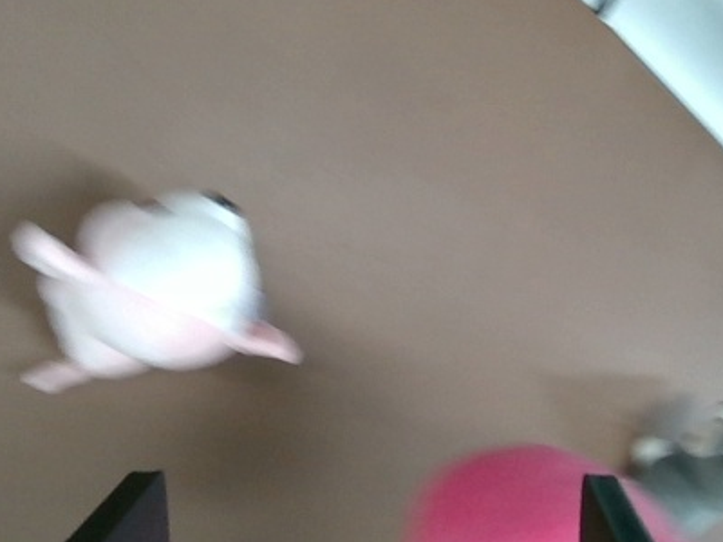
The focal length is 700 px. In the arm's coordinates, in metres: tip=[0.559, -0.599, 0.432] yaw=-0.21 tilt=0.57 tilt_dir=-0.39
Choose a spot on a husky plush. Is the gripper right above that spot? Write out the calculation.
Husky plush: pixel (156, 286)
Where the gripper would land: (140, 290)
Offset right in the picture ≈ 0.008 m
Offset up in the picture ≈ 0.002 m
Picture right, in the arm's axes = (cos(yaw), sin(yaw)) = (cos(-0.21), sin(-0.21)) = (0.978, -0.208)
Picture up, in the arm's axes = (-sin(yaw), cos(yaw)) = (0.208, 0.978)
Move = offset right · picture right + offset up · picture up = 0.008 · (0.978, -0.208) + 0.002 · (0.208, 0.978) = (0.008, 0.000) m
Target = tip + move = (0.559, -0.599) + (0.008, 0.000) = (0.567, -0.599) m
Length of the move = √(0.008² + 0.000²) = 0.008 m
Lined up (within 0.02 m)? 0.008 < 0.02, so yes
